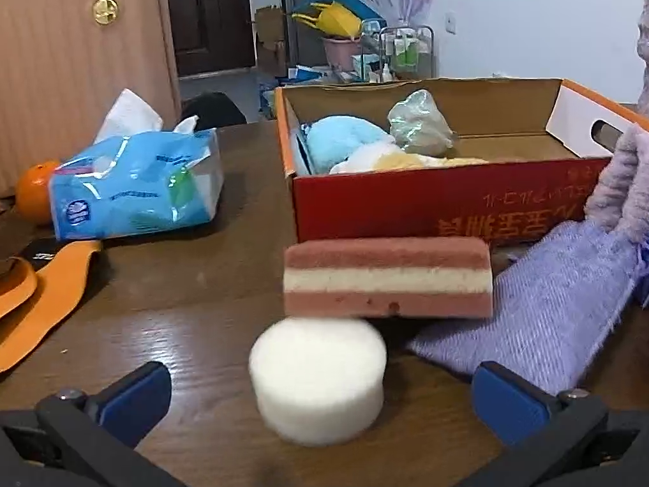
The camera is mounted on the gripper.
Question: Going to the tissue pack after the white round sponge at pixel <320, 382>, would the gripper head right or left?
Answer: Left

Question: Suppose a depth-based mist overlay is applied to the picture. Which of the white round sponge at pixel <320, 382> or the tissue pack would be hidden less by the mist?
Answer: The white round sponge

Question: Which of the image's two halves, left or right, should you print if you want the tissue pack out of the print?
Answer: Right

